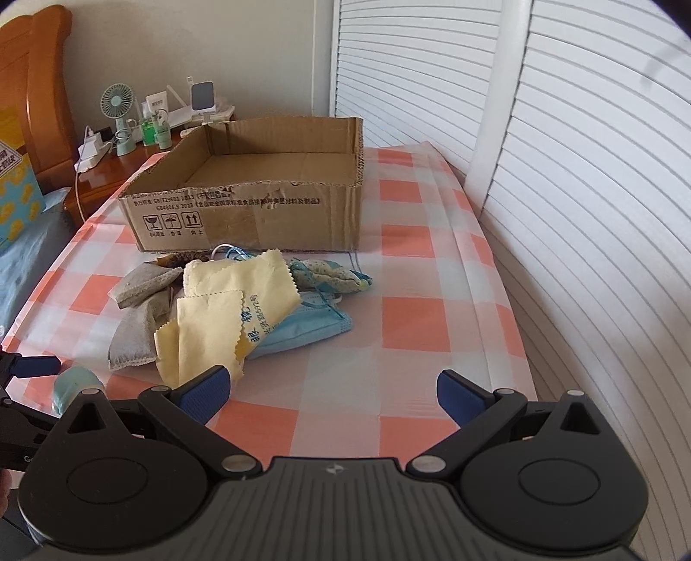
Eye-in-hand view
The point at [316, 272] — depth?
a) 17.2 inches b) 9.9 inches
b) 9.9 inches
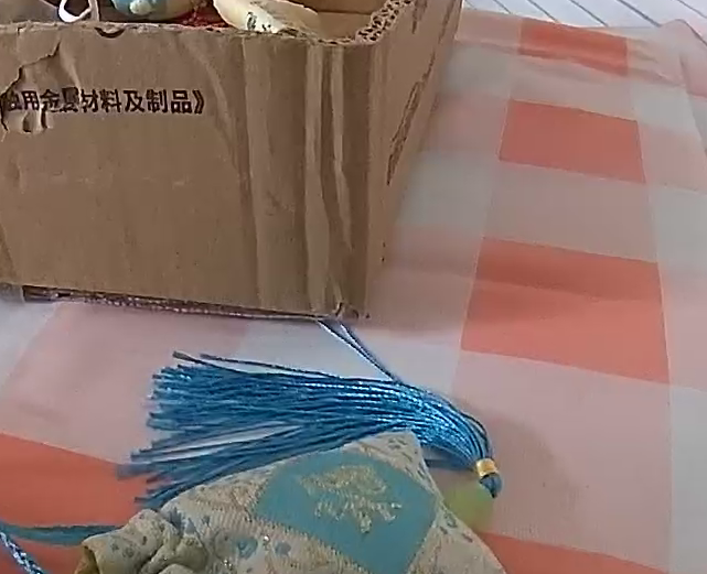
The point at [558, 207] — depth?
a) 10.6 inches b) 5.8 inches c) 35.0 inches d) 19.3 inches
a) 10.6 inches
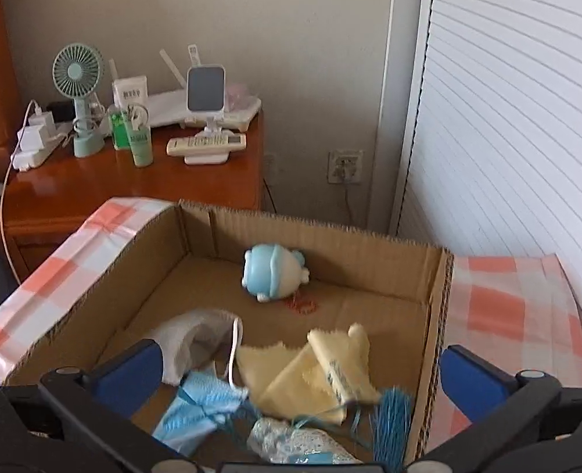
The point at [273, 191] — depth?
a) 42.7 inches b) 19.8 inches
a) 42.7 inches
